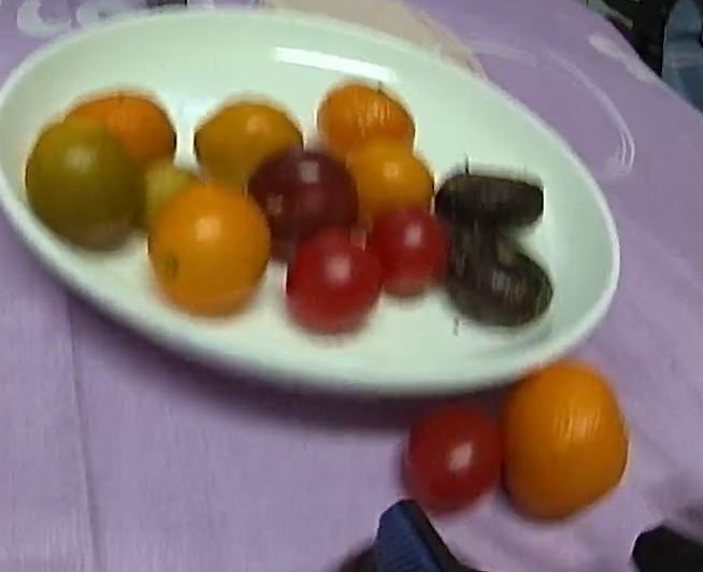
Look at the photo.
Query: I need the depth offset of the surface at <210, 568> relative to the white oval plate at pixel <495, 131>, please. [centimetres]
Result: -17.8
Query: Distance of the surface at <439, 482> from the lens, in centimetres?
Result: 17.3
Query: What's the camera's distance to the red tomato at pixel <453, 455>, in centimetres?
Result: 17.5
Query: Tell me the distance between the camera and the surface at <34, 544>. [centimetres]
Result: 14.0
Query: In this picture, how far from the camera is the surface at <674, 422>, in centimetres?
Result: 24.2
